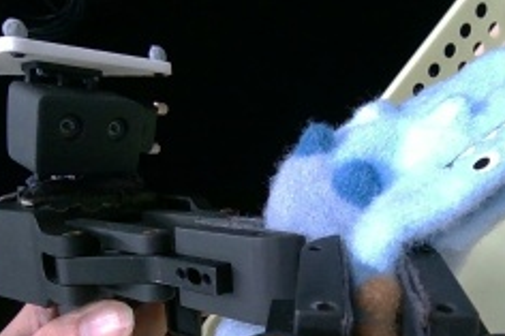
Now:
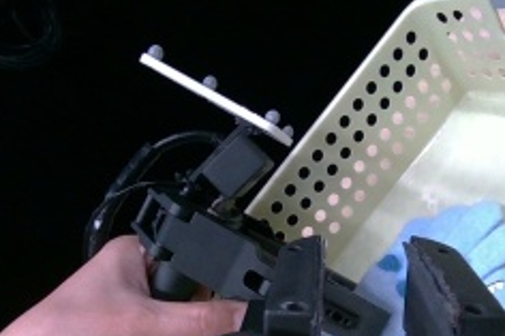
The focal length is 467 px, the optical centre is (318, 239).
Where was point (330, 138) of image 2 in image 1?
hidden
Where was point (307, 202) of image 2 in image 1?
hidden
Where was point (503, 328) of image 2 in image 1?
on the gripper
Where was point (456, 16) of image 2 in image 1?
out of view
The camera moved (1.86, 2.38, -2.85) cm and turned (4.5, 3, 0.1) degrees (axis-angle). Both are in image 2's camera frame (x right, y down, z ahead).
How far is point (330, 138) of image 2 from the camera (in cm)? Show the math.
In image 1: hidden, so can't triangulate
Depth ≈ 32.2 cm
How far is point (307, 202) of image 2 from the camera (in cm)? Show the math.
In image 1: hidden, so can't triangulate
Depth ≈ 32.8 cm
